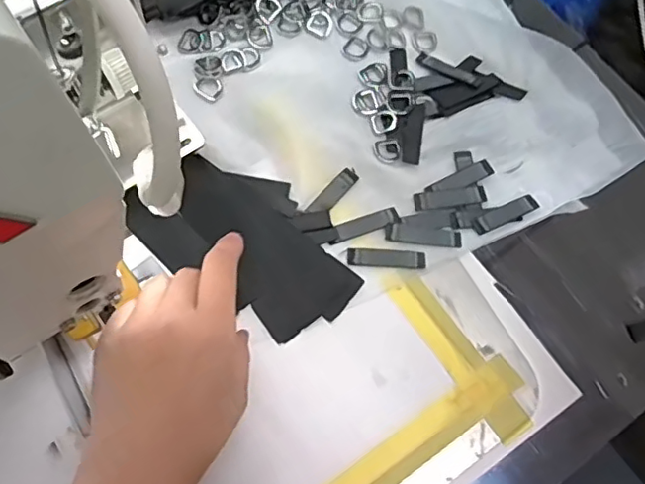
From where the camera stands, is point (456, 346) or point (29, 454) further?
point (456, 346)

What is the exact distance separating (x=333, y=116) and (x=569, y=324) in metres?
0.21

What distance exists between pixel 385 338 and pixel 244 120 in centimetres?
17.8

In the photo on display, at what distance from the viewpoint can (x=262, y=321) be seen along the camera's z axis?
364 mm

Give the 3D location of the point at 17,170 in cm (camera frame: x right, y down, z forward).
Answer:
(-8.5, -2.0, 15.9)

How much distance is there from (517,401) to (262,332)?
0.17 m

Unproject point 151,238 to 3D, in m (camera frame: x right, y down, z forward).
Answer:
(-0.112, -0.002, 0.379)

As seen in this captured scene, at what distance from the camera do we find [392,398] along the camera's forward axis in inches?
14.08

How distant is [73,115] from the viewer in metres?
0.16

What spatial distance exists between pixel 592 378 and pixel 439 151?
0.18 m

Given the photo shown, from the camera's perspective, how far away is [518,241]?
15.91 inches

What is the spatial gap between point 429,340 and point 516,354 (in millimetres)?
57

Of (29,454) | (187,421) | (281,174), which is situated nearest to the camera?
(187,421)

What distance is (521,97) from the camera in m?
0.43

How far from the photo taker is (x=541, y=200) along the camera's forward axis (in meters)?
0.42

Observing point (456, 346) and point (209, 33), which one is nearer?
point (456, 346)

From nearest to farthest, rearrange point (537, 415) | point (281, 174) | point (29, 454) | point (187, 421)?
point (187, 421) → point (29, 454) → point (537, 415) → point (281, 174)

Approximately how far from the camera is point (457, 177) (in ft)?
1.35

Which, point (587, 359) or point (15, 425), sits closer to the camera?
point (15, 425)

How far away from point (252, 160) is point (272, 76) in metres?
0.07

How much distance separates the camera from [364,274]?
1.250 feet

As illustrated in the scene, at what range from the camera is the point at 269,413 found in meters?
0.35

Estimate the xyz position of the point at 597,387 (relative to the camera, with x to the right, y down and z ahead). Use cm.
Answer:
(17.4, 9.3, 37.3)
